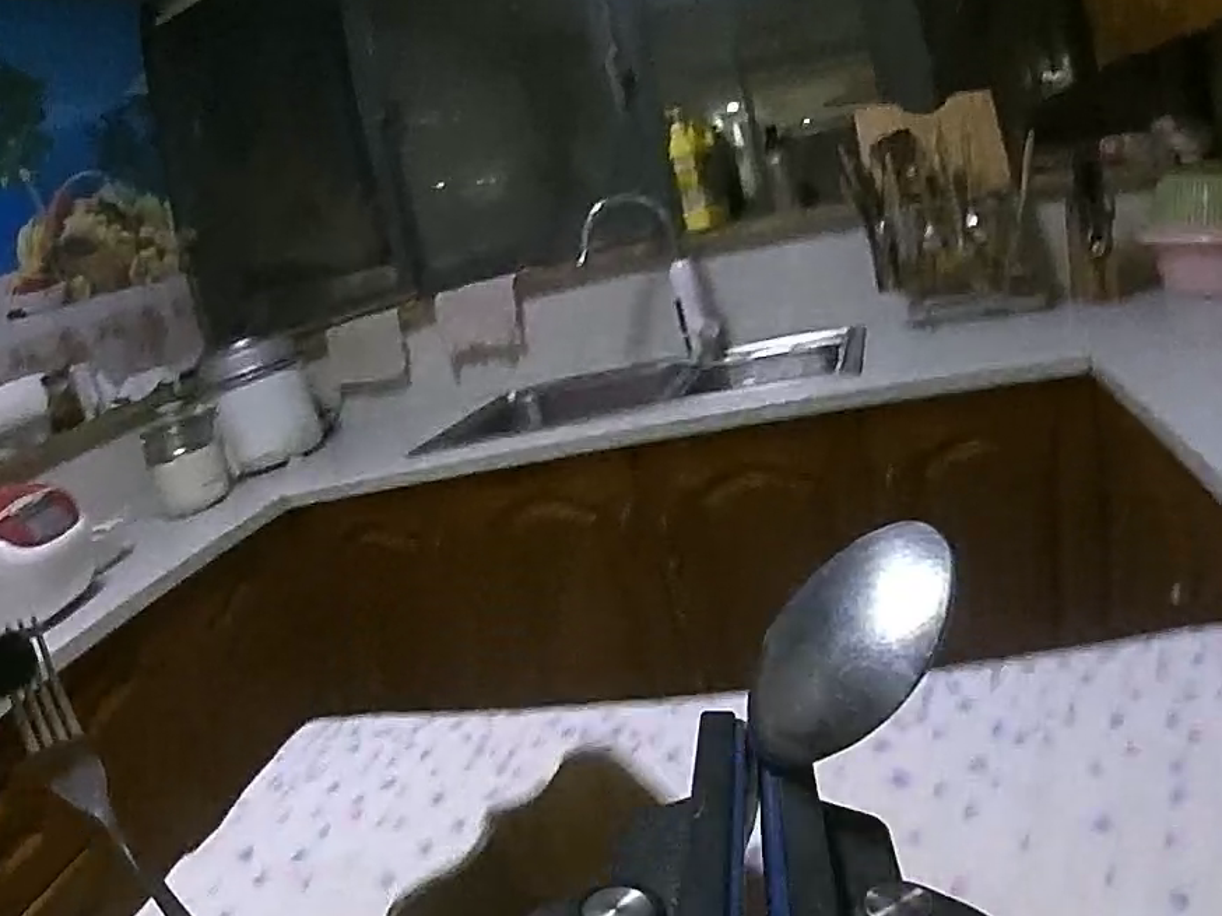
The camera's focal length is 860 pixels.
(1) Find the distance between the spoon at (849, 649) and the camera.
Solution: 4.2in
